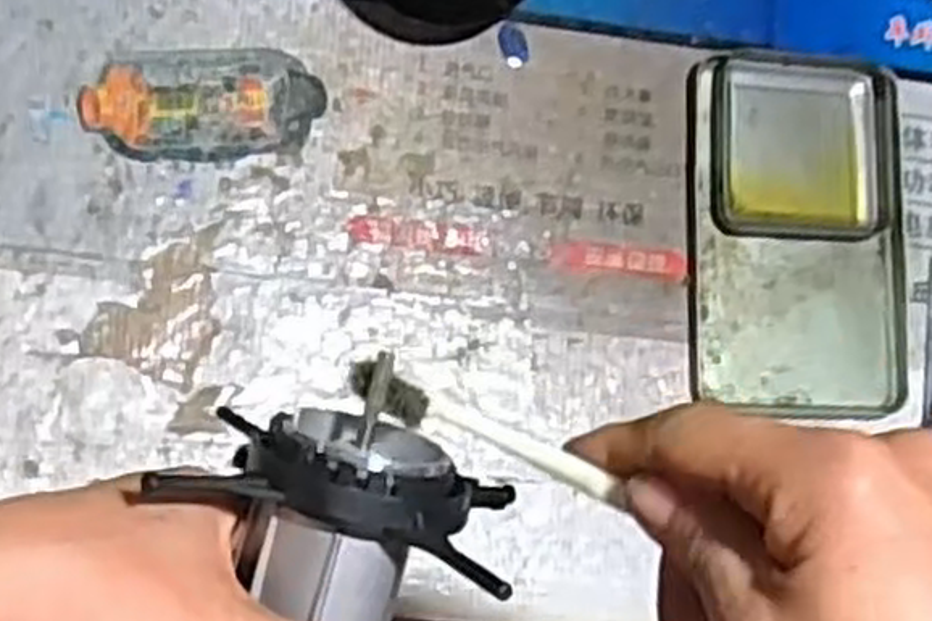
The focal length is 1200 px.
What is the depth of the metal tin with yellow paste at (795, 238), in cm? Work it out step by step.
Edges: (790, 57), (797, 420)
Physical size ~ 19.2 cm
Size in pixels = sqrt((797 - 790)**2 + (420 - 57)**2) = 363 px
Distance from the camera = focal length * physical size / size in pixels = 1200 * 19.2 / 363 = 63.5 cm
